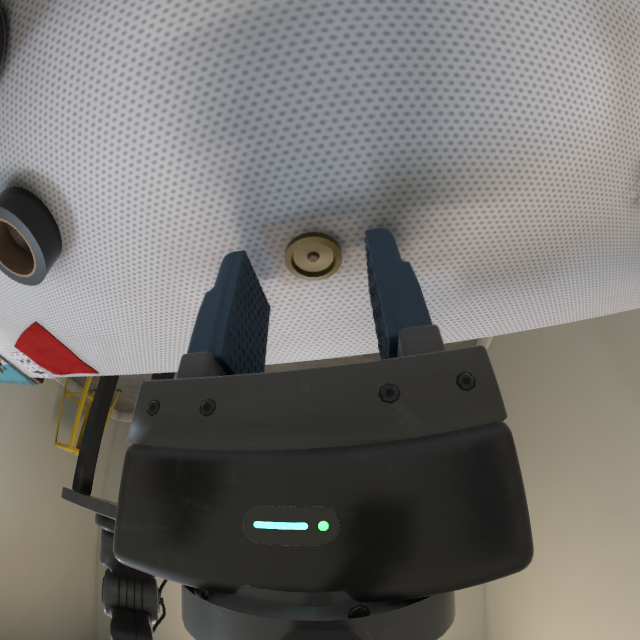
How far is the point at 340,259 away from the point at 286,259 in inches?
0.98

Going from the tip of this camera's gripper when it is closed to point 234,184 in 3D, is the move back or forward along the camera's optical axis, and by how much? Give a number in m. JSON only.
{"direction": "back", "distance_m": 0.022}

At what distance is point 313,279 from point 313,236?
2.6 cm

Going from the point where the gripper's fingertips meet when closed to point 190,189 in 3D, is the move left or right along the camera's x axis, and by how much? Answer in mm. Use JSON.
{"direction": "left", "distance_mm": 50}

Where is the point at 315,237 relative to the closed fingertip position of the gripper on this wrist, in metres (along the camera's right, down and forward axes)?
(0.002, -0.015, -0.004)

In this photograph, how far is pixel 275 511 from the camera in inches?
1.92

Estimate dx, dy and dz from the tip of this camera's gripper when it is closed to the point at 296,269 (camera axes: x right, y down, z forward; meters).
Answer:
(-0.008, -0.003, 0.011)

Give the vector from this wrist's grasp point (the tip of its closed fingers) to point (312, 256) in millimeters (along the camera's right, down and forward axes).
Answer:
(0, -8, 6)

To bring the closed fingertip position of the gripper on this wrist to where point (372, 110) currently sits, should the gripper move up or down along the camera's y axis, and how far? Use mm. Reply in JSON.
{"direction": "up", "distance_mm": 53}

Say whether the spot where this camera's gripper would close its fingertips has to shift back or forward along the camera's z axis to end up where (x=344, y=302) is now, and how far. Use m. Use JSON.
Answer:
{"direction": "forward", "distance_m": 0.036}

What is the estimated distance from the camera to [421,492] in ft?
0.15

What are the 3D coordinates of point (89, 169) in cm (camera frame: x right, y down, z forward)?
(-10.1, -6.6, 9.1)

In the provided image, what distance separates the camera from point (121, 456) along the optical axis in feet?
7.33

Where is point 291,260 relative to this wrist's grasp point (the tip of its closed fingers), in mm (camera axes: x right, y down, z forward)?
(-10, -7, 6)

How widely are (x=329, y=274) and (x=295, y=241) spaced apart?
0.03 meters

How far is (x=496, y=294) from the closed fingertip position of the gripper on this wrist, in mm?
117

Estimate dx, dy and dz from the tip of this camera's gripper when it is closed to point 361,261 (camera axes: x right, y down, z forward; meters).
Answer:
(0.024, -0.007, 0.012)

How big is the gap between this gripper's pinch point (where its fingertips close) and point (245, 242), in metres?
0.03

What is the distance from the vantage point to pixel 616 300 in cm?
16.5

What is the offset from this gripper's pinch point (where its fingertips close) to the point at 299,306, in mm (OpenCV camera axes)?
(-8, 13, 37)
